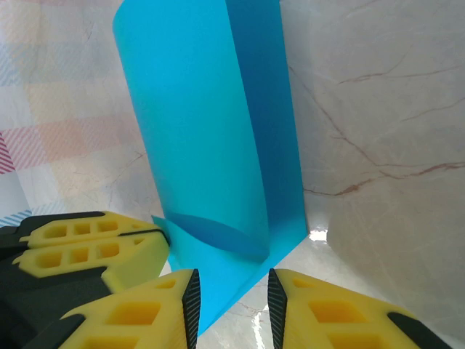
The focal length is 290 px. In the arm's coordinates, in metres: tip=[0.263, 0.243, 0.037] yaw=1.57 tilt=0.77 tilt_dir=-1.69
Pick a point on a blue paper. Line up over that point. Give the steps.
Blue paper: at (204, 61)
Where the gripper would land: (266, 258)
Error right in the picture ≈ -0.027 m
Error up in the picture ≈ 0.067 m
Picture right, in the arm's axes = (cos(yaw), sin(yaw)) = (cos(1.57), sin(1.57)) = (0.001, 1.000)
Picture up, in the arm's axes = (-sin(yaw), cos(yaw)) = (-1.000, 0.001)
Move = error right × picture right + error up × picture up = -0.027 × (0.001, 1.000) + 0.067 × (-1.000, 0.001) = (-0.067, -0.027) m
New position = tip + move = (0.263, 0.243) + (-0.067, -0.027) = (0.196, 0.216) m
Length of the move = √((-0.067)² + (-0.027)²) = 0.072 m
Lined up before moving (within 0.02 m)? 0.072 ≥ 0.02, so no
